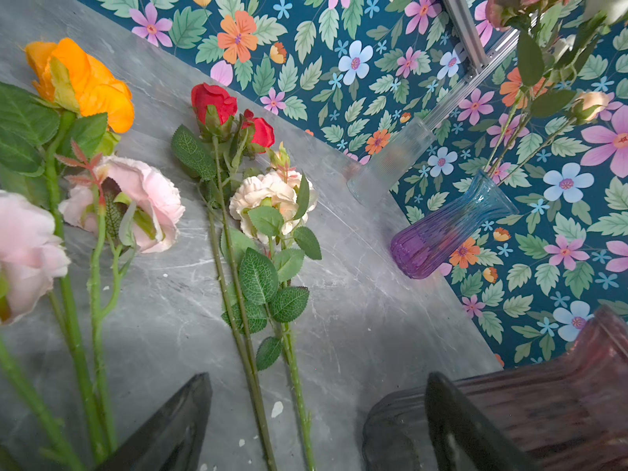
Tell me whether the peony stem at pixel 10,367 is left or right of the end effector. Answer in a sentence. The side of the gripper that the peony stem at pixel 10,367 is on is the left.
How far ahead of the fingertips, in the direction they point, is the peony stem at pixel 10,367? Answer in a sentence. Moving straight along its axis, the tool tip reaches the level of the peony stem at pixel 10,367 after 3.0 centimetres.
